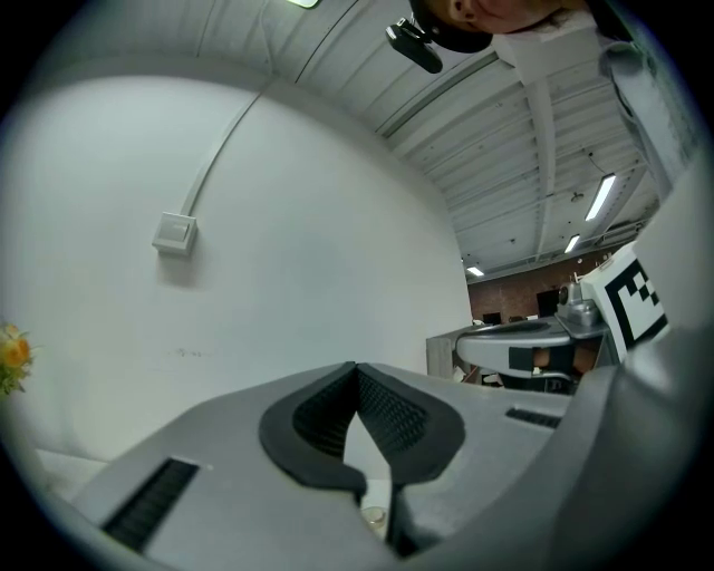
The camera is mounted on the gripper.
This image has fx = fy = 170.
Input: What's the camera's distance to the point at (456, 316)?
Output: 1.106 m
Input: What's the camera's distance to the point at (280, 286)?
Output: 0.419 m
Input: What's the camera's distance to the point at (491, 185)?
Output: 1.418 m
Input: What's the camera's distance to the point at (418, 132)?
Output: 1.030 m
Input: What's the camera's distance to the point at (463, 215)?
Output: 1.912 m
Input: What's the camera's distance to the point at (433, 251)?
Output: 1.070 m
